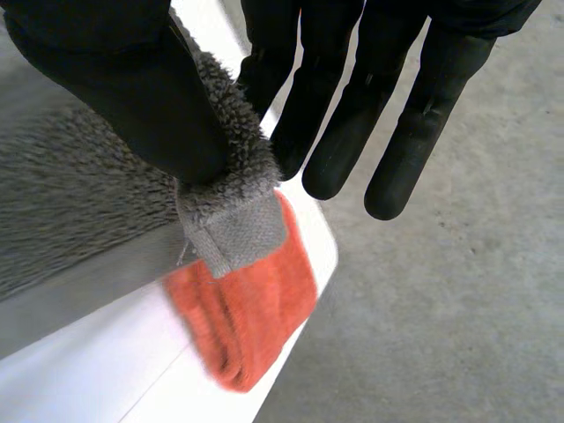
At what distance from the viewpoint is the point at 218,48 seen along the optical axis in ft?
1.92

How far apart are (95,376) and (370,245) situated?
0.55m

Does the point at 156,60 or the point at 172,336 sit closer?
the point at 156,60

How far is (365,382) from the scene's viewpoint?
33.68 inches

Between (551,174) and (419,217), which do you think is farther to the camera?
(419,217)

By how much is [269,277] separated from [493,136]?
0.42 metres

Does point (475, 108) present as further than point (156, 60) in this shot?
Yes

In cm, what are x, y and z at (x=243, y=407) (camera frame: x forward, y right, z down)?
(39.1, -4.0, 22.6)

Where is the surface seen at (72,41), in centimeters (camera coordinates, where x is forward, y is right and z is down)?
(6.3, -3.8, -3.1)

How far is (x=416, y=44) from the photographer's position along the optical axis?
54.1cm

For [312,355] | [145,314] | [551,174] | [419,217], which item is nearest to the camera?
[145,314]

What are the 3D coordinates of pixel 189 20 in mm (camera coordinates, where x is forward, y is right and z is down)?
(538, -140, -294)

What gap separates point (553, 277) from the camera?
23.07 inches

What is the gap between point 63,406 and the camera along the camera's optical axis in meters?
0.26

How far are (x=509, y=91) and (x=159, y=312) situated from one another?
568mm

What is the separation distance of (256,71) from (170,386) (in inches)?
12.22

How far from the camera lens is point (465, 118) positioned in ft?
1.81

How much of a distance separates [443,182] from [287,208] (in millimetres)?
299

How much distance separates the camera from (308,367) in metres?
0.92

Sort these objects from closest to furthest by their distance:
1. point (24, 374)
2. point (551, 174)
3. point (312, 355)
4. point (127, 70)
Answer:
1. point (127, 70)
2. point (24, 374)
3. point (551, 174)
4. point (312, 355)

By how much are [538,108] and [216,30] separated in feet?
1.72

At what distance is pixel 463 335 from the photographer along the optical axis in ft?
2.29

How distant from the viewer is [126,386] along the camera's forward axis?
29.5 centimetres
